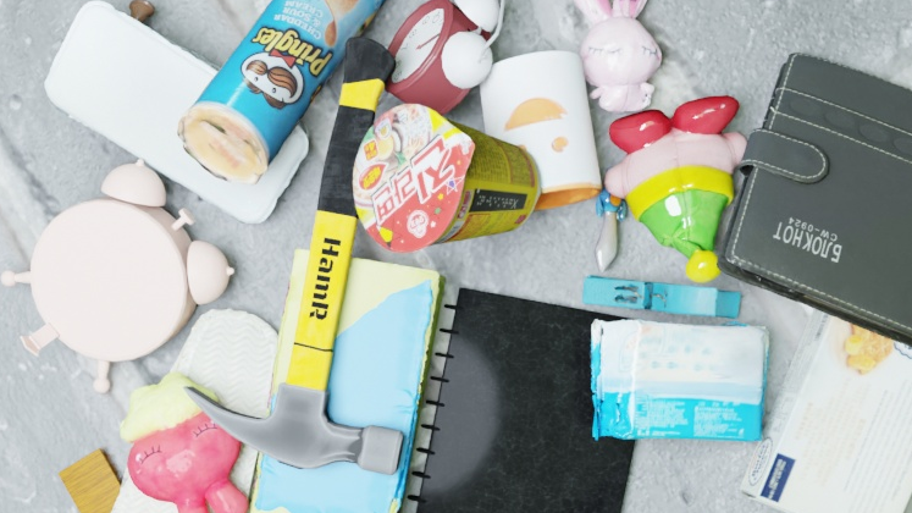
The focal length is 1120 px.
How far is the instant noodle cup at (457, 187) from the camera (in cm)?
80.3
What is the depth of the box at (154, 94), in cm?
89.3
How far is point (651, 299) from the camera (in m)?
0.84
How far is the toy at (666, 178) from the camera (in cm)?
85.0
